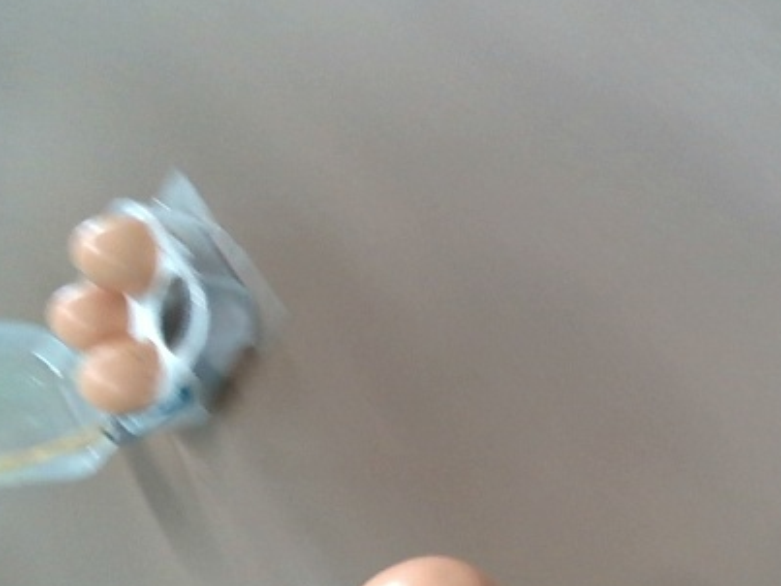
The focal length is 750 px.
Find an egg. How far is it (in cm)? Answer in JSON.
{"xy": [113, 247], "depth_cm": 37.6}
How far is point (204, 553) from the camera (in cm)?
40.6
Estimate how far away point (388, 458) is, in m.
0.325
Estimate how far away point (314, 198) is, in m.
0.358
